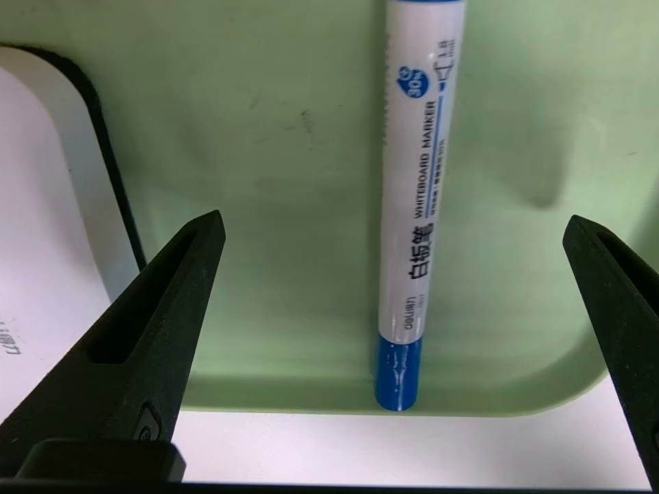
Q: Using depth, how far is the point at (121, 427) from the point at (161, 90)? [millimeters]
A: About 83 mm, straight-line.
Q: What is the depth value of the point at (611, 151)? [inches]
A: The point at (611, 151) sits about 4.6 in away.
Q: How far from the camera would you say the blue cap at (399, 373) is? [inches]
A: Depth: 6.1 in.
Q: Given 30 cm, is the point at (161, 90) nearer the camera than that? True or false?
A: true
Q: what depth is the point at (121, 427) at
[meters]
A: Somewhere near 0.067 m.
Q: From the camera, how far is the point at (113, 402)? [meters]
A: Estimated at 0.067 m.
